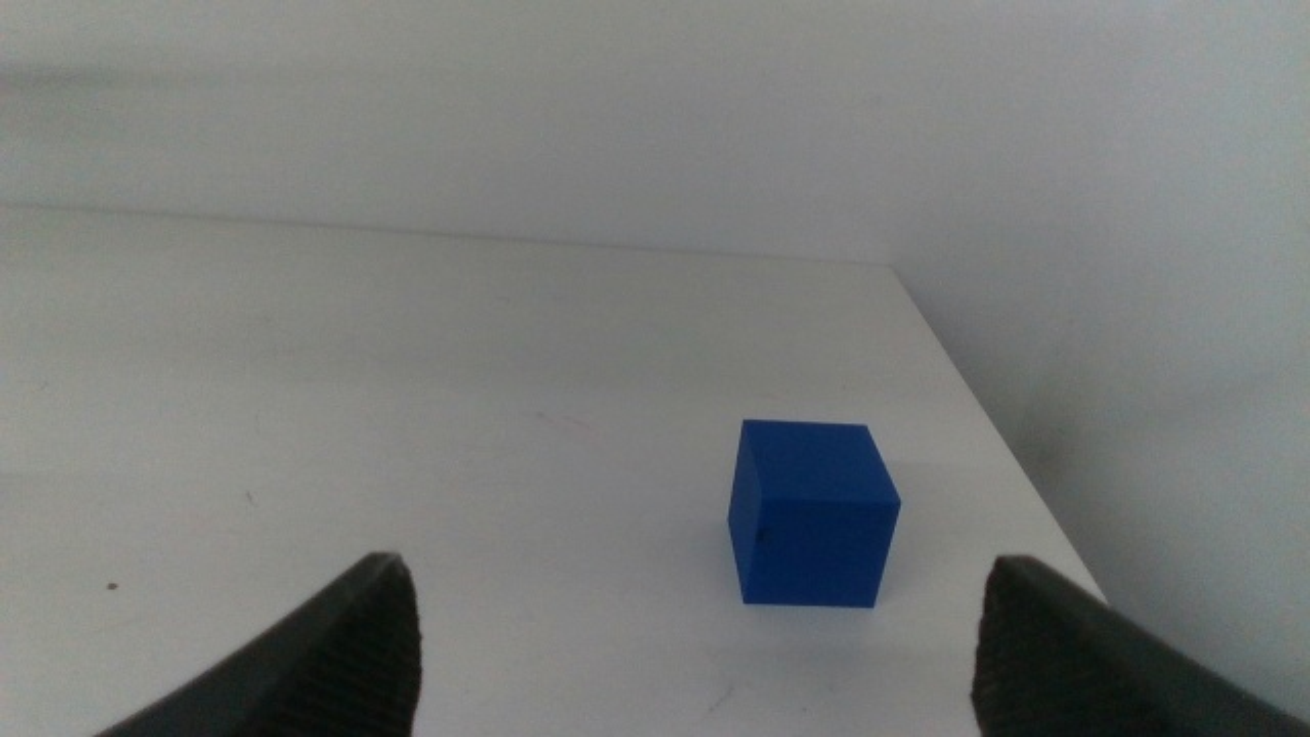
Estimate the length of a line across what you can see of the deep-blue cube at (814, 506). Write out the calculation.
Physical span ≈ 6.7 cm
Edges: (811, 605), (817, 425)
Span in the image = √((817 − 811)² + (605 − 425)²) = 180 px
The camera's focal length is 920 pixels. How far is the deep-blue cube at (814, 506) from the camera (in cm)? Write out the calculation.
Depth = focal length × physical span ÷ span in the image = 920 × 6.7 ÷ 180 = 34.2 cm
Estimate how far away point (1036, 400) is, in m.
0.687
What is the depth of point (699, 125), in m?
0.599
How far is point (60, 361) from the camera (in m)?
0.454
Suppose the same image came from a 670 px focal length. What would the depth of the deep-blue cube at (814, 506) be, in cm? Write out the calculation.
Depth = focal length × physical span ÷ span in the image = 670 × 6.7 ÷ 180 = 24.9 cm
